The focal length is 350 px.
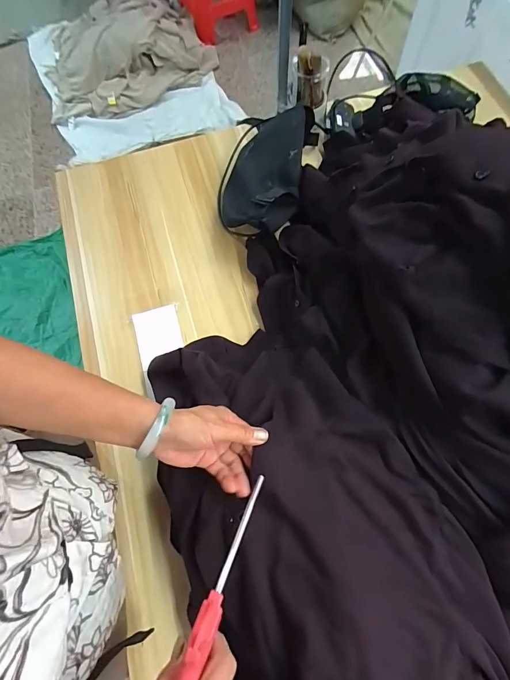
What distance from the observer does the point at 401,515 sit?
0.378 metres

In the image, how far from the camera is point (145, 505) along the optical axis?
522 millimetres

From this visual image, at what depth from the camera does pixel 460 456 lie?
37.0 centimetres

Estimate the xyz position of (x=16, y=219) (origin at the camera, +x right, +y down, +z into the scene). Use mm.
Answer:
(-1060, -537, 1538)

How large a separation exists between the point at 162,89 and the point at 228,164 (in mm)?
1604

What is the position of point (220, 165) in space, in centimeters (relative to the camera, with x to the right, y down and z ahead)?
(-6.8, -34.7, 68.8)

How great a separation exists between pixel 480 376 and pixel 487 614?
0.793 ft

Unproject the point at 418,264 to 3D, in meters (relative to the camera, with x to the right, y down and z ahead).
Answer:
(0.184, -0.085, 0.389)

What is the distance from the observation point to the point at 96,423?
0.351 meters

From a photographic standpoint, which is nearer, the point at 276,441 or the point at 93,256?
the point at 276,441

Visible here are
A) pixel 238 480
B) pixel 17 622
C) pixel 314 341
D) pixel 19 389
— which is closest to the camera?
pixel 17 622

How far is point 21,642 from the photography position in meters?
0.229

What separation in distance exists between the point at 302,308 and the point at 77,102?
1.869 metres

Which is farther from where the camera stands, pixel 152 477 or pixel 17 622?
pixel 152 477

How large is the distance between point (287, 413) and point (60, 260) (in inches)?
55.06

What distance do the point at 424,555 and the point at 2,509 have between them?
392mm

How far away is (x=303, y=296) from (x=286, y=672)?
1.419 ft

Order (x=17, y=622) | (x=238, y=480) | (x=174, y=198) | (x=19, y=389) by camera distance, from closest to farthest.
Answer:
(x=17, y=622), (x=19, y=389), (x=238, y=480), (x=174, y=198)

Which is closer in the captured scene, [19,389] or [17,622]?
[17,622]

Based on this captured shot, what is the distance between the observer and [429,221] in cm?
38.5

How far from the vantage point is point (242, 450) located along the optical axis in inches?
16.17

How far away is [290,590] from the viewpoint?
0.330m

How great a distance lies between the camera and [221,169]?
0.689 m
